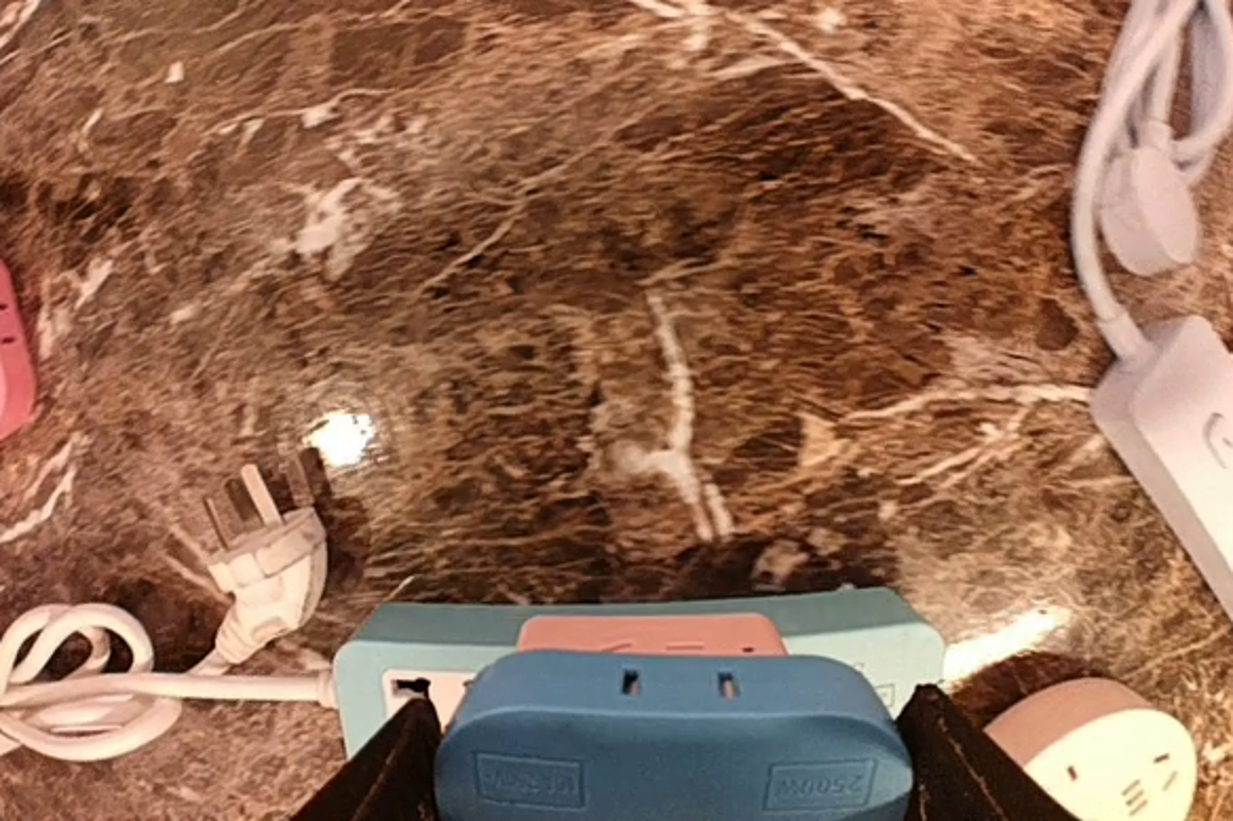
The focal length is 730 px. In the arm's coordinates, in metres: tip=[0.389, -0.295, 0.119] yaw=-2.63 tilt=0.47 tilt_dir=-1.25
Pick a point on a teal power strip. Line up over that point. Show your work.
Teal power strip: at (866, 627)
Spot straight below the gripper: (675, 734)
Gap right in the picture ≈ 0.054 m
Gap up in the picture ≈ -0.013 m, after correcting for the viewing angle (in raw pixels, the point is above the landing spot)
Picture right, in the arm's axes = (cos(yaw), sin(yaw)) = (cos(-2.63), sin(-2.63)) = (-0.872, -0.490)
Picture up, in the arm's axes = (-sin(yaw), cos(yaw)) = (0.490, -0.872)
Move = gap right · picture right + gap up · picture up = 0.054 · (-0.872, -0.490) + (-0.013) · (0.490, -0.872) = (-0.053, -0.015) m
New position = tip + move = (0.389, -0.295) + (-0.053, -0.015) = (0.336, -0.310) m
Length of the move = √((-0.053)² + (-0.015)²) = 0.055 m
Lined up before moving (within 0.02 m)? 0.055 ≥ 0.02, so no
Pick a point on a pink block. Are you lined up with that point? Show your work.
Pink block: at (740, 634)
Spot straight below the gripper: (675, 734)
Gap right in the picture ≈ 0.019 m
Gap up in the picture ≈ -0.006 m, after correcting for the viewing angle (in raw pixels, the point is above the landing spot)
Picture right, in the arm's axes = (cos(yaw), sin(yaw)) = (cos(-2.63), sin(-2.63)) = (-0.872, -0.490)
Picture up, in the arm's axes = (-sin(yaw), cos(yaw)) = (0.490, -0.872)
Move = gap right · picture right + gap up · picture up = 0.019 · (-0.872, -0.490) + (-0.006) · (0.490, -0.872) = (-0.020, -0.004) m
New position = tip + move = (0.389, -0.295) + (-0.020, -0.004) = (0.369, -0.299) m
Length of the move = √((-0.020)² + (-0.004)²) = 0.02040 m
Lined up (within 0.02 m)? 0.02040 ≥ 0.02, so no
